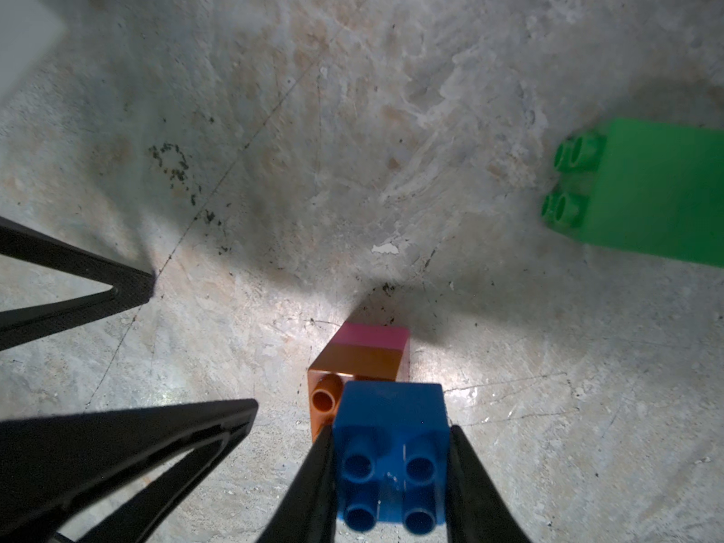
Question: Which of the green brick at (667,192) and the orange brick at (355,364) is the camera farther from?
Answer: The orange brick.

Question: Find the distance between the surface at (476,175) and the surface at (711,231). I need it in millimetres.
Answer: Best guess: 69 mm.

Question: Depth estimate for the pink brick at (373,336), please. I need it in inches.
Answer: Maybe 5.1 in.

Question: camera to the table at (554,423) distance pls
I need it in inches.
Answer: Around 5.1 in.

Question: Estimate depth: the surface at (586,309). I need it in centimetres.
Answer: Its depth is about 11.6 cm.

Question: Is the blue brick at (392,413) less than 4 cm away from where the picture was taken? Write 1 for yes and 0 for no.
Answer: 0

